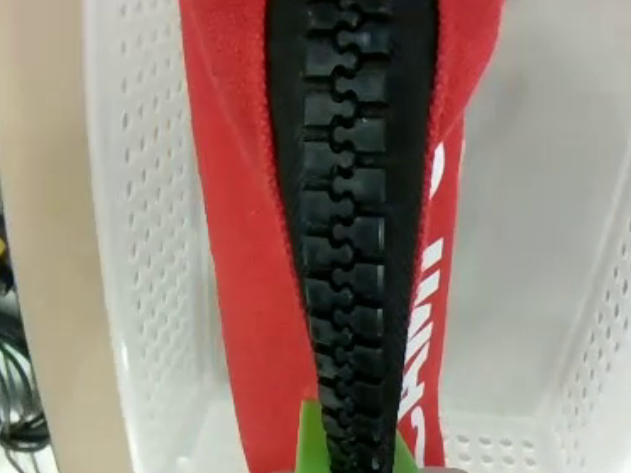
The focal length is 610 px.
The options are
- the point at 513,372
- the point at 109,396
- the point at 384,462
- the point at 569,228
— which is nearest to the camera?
the point at 384,462

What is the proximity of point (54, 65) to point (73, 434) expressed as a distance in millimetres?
233

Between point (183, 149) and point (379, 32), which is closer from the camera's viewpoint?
point (379, 32)

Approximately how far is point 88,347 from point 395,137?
28.0 cm

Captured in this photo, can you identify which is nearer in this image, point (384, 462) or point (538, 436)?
point (384, 462)

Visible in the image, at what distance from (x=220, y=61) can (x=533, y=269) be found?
0.682 feet

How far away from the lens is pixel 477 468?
0.283 meters

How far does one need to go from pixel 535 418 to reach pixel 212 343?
176 mm

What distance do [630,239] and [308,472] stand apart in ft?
0.630

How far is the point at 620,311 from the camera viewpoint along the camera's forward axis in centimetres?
24.1

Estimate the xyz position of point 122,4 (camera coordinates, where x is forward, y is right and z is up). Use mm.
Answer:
(175, -60, 72)

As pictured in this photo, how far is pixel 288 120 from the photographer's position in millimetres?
90

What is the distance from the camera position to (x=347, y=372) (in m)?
0.100

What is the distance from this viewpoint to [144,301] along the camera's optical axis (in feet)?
0.759

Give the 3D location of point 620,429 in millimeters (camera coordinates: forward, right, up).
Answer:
(227, 128, -81)

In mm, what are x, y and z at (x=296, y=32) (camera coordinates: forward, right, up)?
(88, -3, 30)

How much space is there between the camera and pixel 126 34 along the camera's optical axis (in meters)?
0.181

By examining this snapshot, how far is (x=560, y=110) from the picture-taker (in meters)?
0.231

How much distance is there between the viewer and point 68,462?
14.62 inches

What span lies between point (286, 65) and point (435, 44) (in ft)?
0.074

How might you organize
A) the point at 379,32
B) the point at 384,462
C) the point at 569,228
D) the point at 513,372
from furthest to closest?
1. the point at 513,372
2. the point at 569,228
3. the point at 384,462
4. the point at 379,32

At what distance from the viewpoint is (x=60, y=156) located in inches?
10.54

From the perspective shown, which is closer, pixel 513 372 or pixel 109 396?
pixel 513 372
